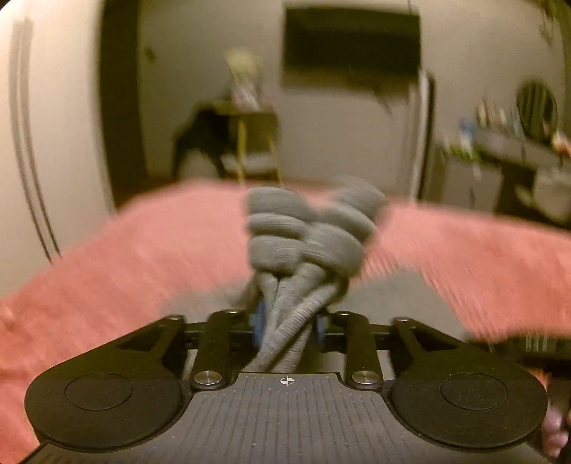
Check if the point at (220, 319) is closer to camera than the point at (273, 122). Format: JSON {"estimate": true}
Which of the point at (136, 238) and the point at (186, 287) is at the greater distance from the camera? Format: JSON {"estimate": "point at (136, 238)"}
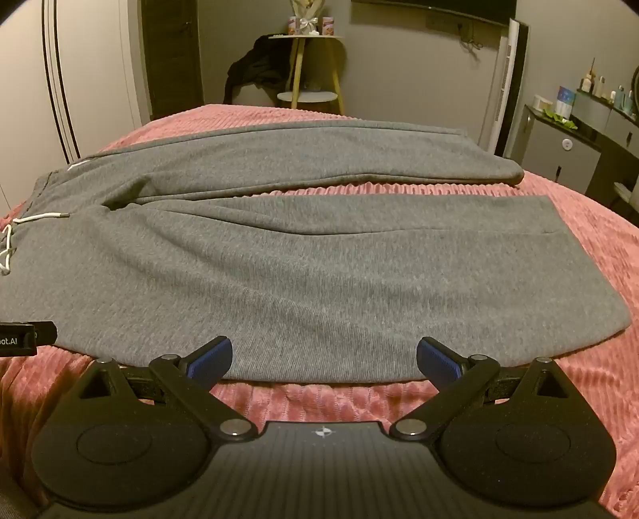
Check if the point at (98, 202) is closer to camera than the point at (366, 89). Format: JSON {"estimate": true}
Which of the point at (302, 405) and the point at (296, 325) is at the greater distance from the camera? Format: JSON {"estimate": "point at (296, 325)"}
